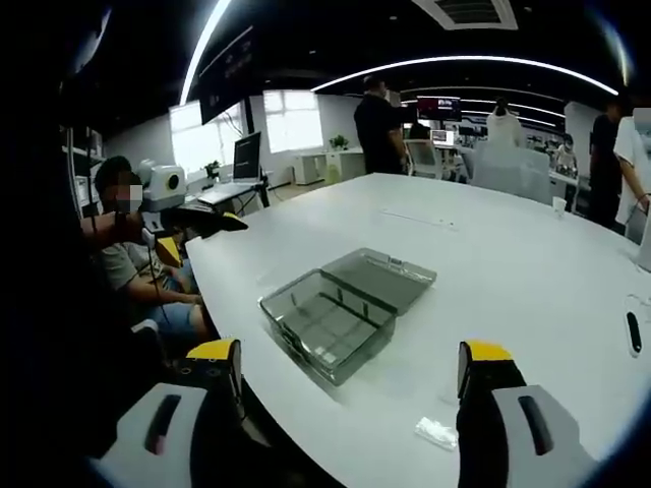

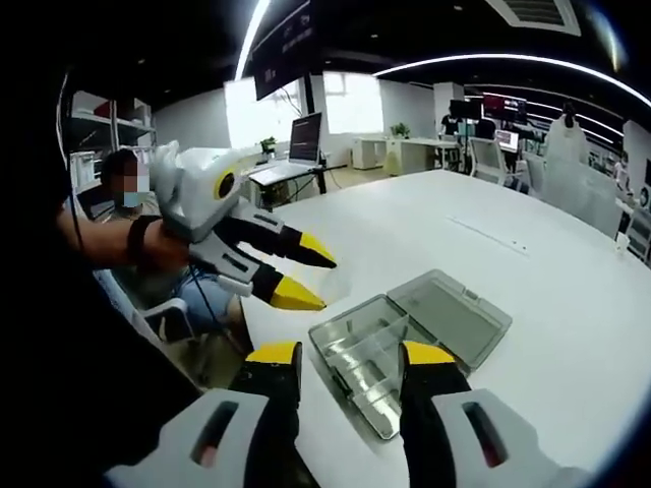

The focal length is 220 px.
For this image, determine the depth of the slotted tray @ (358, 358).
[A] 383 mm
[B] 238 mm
[B]
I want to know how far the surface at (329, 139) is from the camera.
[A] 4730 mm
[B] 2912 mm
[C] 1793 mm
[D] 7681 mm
[A]
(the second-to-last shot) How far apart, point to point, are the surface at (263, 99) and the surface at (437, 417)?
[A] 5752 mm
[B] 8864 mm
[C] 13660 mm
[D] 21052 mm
[A]
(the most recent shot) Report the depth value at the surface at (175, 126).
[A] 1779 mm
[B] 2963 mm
[B]
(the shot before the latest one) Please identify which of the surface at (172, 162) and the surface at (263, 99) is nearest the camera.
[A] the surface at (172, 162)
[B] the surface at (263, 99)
[A]
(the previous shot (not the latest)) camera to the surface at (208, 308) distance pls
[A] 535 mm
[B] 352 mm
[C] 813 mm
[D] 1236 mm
[B]
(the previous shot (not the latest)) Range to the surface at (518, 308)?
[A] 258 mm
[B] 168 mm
[A]
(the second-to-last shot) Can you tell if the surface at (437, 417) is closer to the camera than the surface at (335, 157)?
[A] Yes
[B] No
[A]
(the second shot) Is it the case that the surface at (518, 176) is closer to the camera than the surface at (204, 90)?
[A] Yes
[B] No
[A]
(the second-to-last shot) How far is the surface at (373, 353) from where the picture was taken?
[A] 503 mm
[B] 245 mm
[B]
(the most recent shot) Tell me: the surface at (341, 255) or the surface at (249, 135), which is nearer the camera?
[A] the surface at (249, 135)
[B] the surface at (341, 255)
[B]
